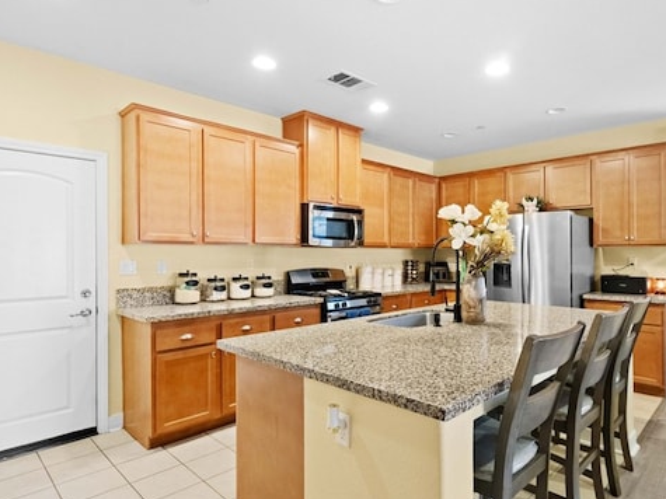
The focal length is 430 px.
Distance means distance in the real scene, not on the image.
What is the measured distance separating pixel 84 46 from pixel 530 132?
4.15 m

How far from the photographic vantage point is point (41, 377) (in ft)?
10.3

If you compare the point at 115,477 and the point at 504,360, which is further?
the point at 115,477

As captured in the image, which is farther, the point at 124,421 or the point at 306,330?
the point at 124,421

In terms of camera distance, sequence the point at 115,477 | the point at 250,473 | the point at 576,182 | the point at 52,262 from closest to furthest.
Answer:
the point at 250,473 → the point at 115,477 → the point at 52,262 → the point at 576,182

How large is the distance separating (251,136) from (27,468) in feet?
9.22

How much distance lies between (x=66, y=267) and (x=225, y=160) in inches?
54.8

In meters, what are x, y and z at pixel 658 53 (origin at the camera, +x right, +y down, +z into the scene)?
(2.21, -1.33, 2.74)

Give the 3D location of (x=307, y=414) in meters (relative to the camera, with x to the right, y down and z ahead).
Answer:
(-0.09, 0.60, 1.59)

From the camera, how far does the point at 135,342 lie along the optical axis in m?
3.28

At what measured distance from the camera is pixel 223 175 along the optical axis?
3.73 m

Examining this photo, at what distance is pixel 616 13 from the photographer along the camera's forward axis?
7.58 ft

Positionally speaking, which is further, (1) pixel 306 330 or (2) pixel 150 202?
(2) pixel 150 202

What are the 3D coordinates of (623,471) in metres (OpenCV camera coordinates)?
(1.73, 1.33, 2.40)

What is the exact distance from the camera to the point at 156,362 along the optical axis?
3036 mm

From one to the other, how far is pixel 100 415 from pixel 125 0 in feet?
9.06

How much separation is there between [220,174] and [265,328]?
1.33 meters

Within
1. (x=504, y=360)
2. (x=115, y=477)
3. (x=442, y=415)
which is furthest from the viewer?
(x=115, y=477)

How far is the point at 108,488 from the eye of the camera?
2551mm

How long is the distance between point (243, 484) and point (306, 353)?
0.78 metres

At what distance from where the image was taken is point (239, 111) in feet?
13.6

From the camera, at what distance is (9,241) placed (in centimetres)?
306

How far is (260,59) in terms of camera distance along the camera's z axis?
312cm
